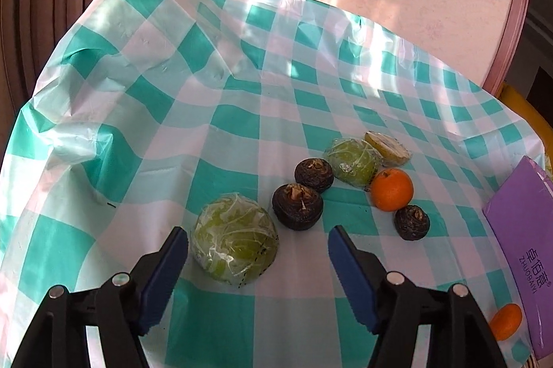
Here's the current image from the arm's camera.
Query: Someone behind the camera has a finger on the orange located at [390, 188]. Should I tell them to slide it left or right to reach the green fruit located at [234, 236]?
Result: left
Query: From the camera's viewpoint, on which side of the green fruit located at [234, 236] is the orange located at [390, 188] not located: right or left?
Result: left
